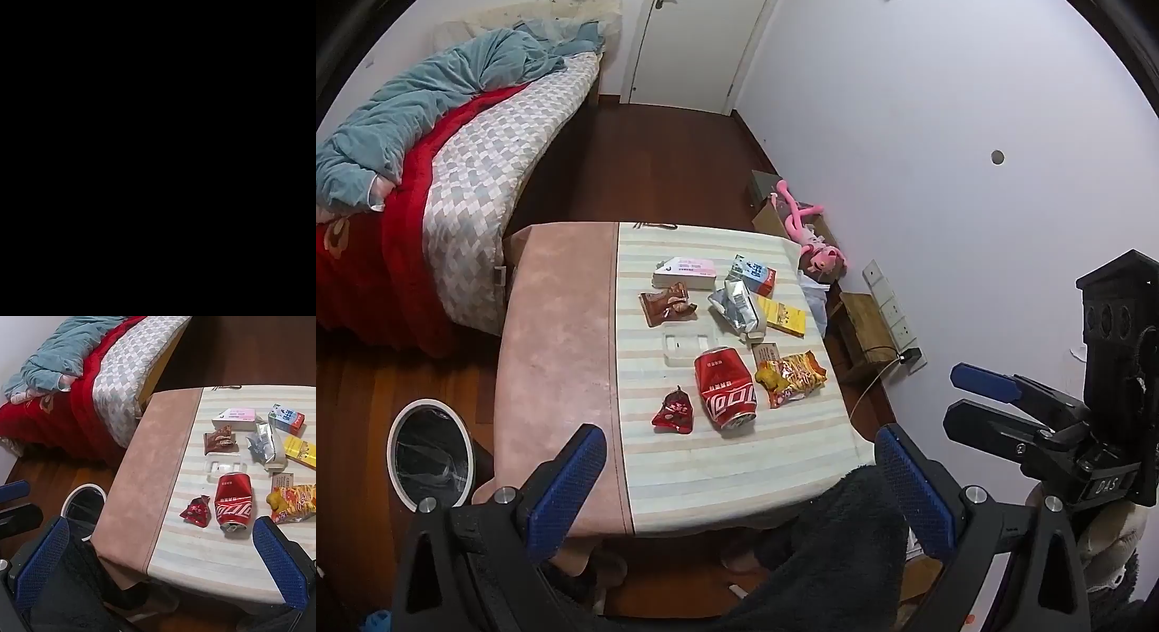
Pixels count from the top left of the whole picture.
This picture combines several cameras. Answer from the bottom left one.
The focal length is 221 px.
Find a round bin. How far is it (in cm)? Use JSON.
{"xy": [84, 503], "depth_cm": 93.6}
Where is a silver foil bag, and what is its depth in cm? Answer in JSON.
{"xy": [264, 444], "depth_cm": 44.6}
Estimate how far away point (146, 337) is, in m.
1.036
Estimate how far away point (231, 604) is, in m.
0.656
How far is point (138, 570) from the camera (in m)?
0.445
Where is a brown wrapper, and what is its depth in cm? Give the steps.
Pixel: (219, 438)
Edge pixels: (217, 429), (220, 452)
Apparent size = √((220 − 217)² + (452 − 429)²) = 23 px
Physical size ≈ 5.6 cm
Depth = focal length × physical size / apparent size = 221 × 5.6 / 23 = 53.8 cm
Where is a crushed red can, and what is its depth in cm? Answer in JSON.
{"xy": [234, 503], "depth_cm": 39.9}
